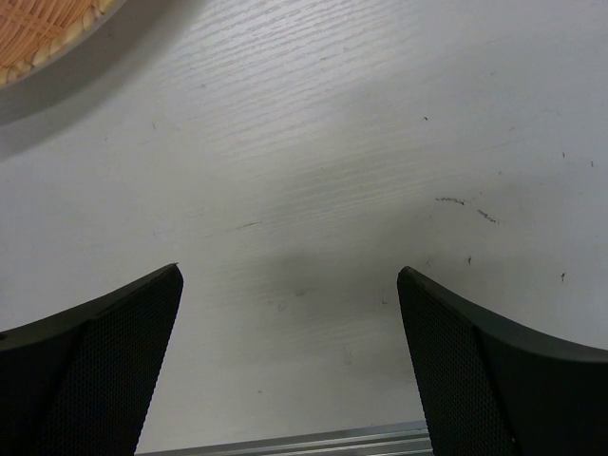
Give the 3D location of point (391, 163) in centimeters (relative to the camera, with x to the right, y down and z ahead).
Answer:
(4.7, -3.7, 19.8)

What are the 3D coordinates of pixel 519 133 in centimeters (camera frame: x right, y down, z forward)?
(10.8, -5.0, 18.5)

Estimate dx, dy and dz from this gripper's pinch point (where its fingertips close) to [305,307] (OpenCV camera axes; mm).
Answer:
(7, 29, 81)

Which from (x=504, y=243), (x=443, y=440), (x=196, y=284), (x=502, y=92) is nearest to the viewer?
(x=443, y=440)

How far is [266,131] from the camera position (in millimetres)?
203

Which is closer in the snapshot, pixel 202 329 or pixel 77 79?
pixel 77 79

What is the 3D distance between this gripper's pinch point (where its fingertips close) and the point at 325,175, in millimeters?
76

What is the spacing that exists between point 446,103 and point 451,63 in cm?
1.9

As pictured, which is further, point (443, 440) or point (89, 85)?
point (89, 85)

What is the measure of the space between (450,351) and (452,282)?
12.3 centimetres

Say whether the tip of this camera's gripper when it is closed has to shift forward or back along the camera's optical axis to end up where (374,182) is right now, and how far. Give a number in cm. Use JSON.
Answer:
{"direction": "forward", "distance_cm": 5.3}

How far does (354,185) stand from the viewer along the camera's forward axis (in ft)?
0.67

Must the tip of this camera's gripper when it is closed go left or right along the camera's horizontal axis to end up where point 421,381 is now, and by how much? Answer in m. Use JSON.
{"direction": "right", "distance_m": 0.045}

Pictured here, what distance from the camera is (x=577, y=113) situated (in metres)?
0.18

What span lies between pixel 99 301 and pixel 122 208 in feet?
0.46

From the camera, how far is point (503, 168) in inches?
7.52

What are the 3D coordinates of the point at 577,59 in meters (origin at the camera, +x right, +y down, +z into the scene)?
(0.128, -0.082, 0.173)

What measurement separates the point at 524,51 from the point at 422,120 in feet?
0.18

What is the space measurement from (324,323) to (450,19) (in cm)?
17.7

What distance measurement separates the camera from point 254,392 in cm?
25.5

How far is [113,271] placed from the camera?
0.794 feet

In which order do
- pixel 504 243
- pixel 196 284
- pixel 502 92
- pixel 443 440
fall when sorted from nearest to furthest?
pixel 443 440, pixel 502 92, pixel 504 243, pixel 196 284

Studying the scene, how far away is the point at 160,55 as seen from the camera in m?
0.20

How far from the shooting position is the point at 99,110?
212mm

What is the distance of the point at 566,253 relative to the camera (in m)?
0.20

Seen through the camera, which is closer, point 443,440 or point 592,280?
point 443,440

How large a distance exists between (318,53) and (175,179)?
0.11m
